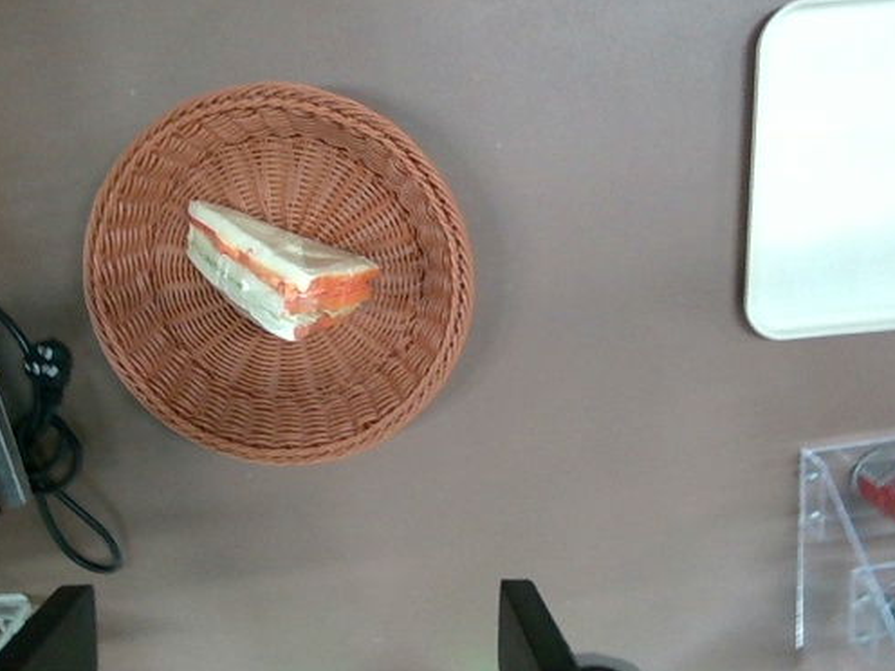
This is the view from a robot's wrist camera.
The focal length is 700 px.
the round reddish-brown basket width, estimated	288 mm
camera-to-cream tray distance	560 mm
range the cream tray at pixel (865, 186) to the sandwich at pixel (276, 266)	472 mm
